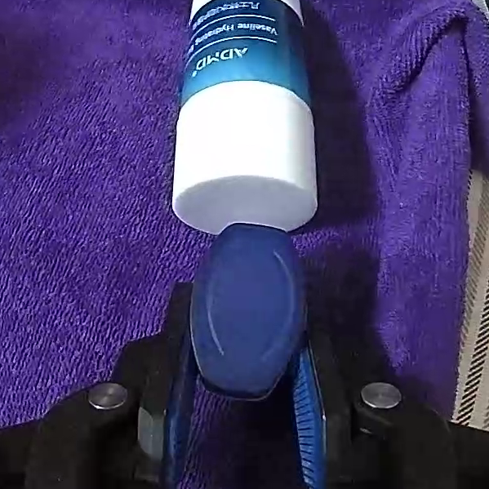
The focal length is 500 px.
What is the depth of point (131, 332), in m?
0.122
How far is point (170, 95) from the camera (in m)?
0.159
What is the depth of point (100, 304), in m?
0.126
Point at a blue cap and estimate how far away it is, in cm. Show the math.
Position in the image: (247, 318)
Opposite edges: (190, 312), (305, 312)
Span in pixels = 305 - 190 = 115 px
Physical span ≈ 2.2 cm
Distance from the camera = focal length × physical span / span in pixels = 500 × 2.2 / 115 = 9.6 cm
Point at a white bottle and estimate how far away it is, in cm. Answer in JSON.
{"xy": [244, 99], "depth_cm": 11.7}
